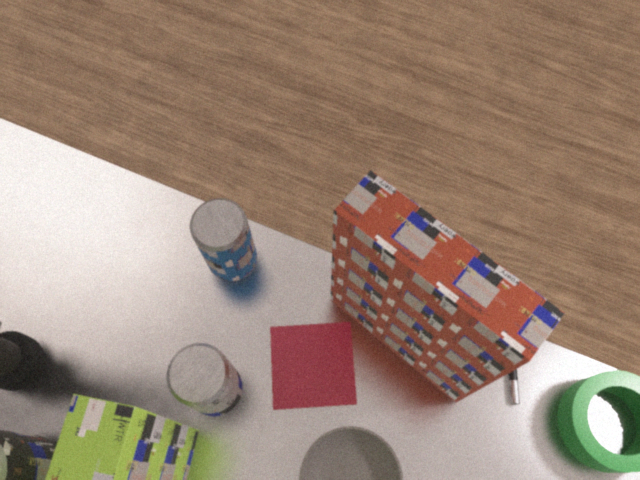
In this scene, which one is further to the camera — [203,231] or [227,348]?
[227,348]

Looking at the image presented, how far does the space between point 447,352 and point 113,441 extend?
0.321m

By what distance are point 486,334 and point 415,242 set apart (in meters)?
0.094

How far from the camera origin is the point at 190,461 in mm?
726

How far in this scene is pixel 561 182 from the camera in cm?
170.2

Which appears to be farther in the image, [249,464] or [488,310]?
[249,464]

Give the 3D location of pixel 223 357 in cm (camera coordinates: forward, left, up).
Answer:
(65.4, 10.2, -12.4)

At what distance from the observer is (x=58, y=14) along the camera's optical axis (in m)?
1.916

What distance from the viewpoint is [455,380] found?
67.6cm

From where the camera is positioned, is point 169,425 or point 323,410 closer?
point 169,425

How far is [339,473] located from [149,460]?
25.1 cm

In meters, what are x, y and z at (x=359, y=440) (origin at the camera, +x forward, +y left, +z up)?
(0.727, -0.046, -0.235)

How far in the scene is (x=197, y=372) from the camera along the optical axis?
646 millimetres

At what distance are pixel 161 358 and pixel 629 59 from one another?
1694 mm

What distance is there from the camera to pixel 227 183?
1707 mm

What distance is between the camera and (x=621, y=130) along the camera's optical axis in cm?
175.9

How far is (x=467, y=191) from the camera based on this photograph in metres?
1.694

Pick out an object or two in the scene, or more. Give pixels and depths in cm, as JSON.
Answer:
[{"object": "tile", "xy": [312, 366], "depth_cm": 76.7}]
